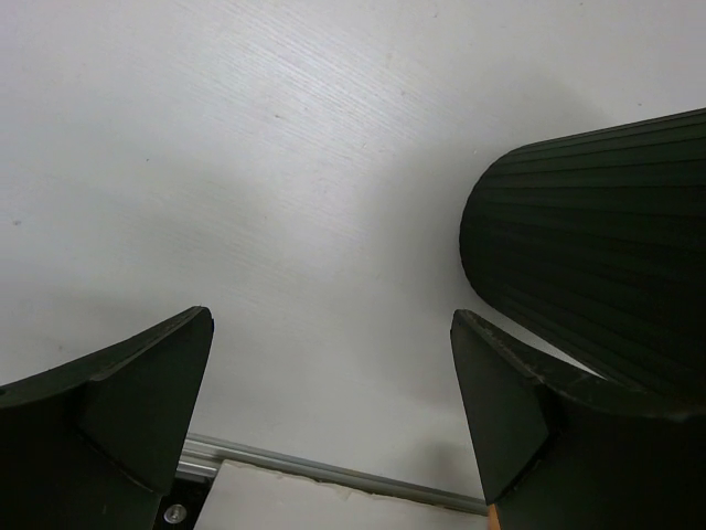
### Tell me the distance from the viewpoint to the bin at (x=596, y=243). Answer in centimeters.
26

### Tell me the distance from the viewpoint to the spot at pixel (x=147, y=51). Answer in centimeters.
33

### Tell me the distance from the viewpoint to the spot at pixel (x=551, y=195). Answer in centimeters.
31

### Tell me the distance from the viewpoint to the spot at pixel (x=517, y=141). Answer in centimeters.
43

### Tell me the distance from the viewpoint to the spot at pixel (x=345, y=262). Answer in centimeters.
40

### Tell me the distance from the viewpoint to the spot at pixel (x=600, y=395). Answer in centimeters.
7

